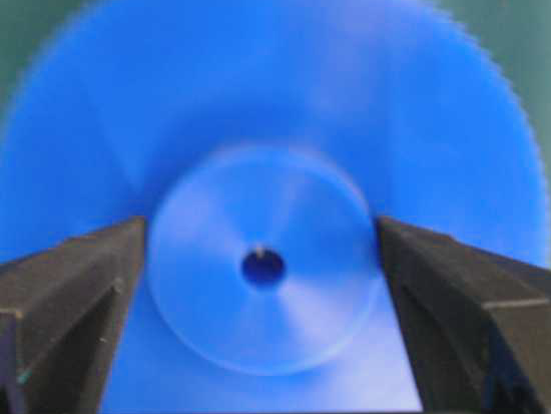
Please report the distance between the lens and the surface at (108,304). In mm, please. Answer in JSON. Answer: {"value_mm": 141}
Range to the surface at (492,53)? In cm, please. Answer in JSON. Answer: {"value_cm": 24.5}
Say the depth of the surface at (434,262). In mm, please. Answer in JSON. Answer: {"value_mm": 118}
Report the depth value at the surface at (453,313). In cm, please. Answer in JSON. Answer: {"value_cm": 10.7}
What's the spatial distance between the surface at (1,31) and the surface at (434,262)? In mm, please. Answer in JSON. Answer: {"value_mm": 206}
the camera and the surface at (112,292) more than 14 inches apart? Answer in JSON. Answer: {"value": false}
